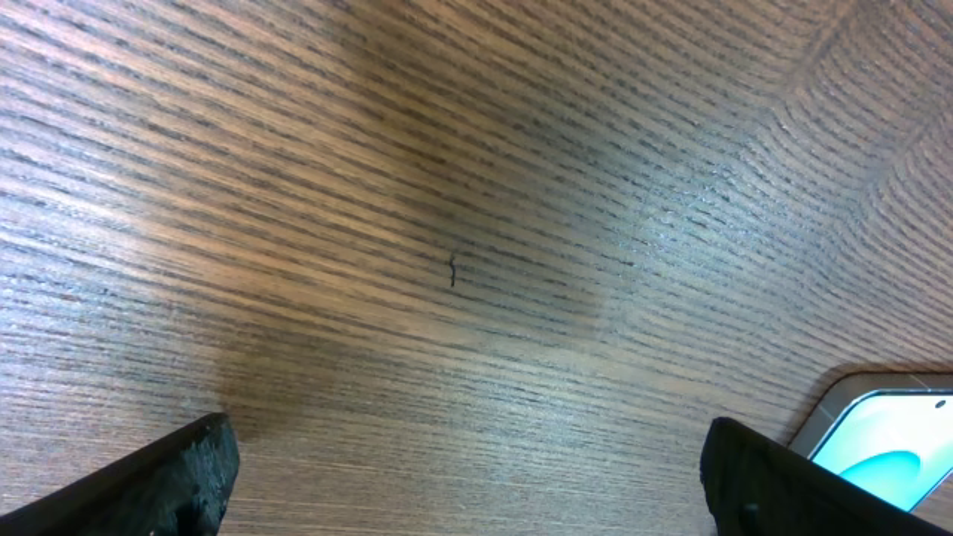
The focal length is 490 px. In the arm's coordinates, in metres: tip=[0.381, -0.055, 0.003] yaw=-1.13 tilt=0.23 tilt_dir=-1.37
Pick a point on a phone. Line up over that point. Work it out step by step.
Phone: pixel (874, 436)
Where the gripper would land: (458, 388)
Gap right in the picture ≈ 0.125 m
Gap up in the picture ≈ -0.037 m
Picture right, in the arm's axes = (cos(yaw), sin(yaw)) = (cos(-1.13), sin(-1.13)) = (0.427, -0.904)
Picture up, in the arm's axes = (-sin(yaw), cos(yaw)) = (0.904, 0.427)
Move = gap right · picture right + gap up · picture up = 0.125 · (0.427, -0.904) + (-0.037) · (0.904, 0.427) = (0.020, -0.129) m
Target = tip + move = (0.381, -0.055) + (0.020, -0.129) = (0.401, -0.184) m
Distance to move = √(0.020² + (-0.129)²) = 0.131 m
Lined up before the move (within 0.02 m)? 0.131 ≥ 0.02, so no
